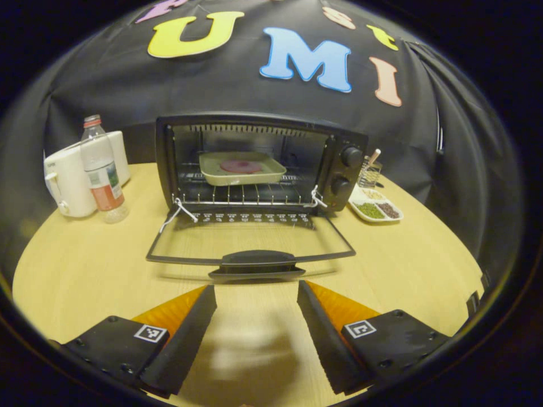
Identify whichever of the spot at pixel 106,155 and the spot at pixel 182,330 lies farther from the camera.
The spot at pixel 106,155
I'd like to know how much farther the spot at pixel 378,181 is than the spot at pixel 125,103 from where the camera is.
About 28.7 cm
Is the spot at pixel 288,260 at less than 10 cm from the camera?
Nope
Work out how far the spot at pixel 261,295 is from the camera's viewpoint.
About 20.1 cm
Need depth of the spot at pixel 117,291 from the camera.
About 14.8 cm
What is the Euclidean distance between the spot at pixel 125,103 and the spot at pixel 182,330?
About 68.2 cm
